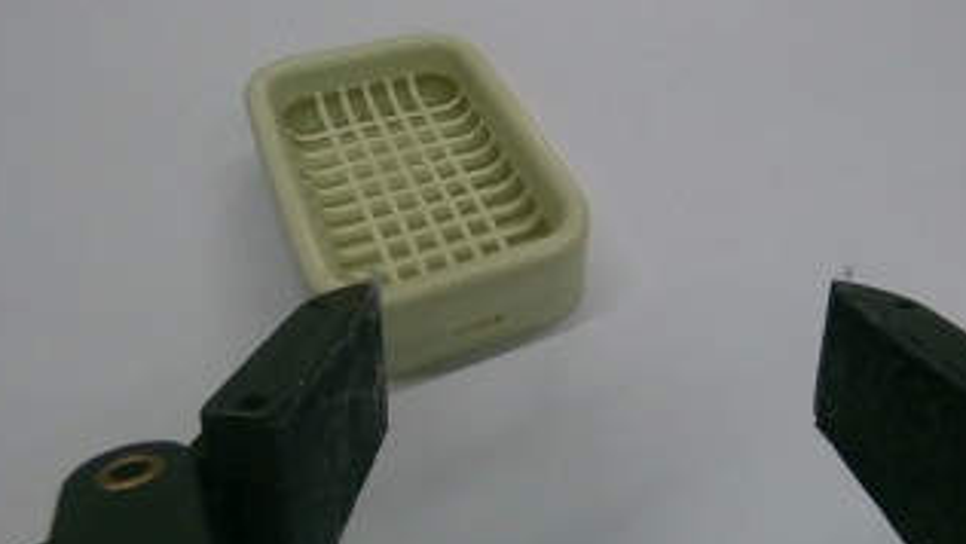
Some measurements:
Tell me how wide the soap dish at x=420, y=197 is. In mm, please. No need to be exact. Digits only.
84
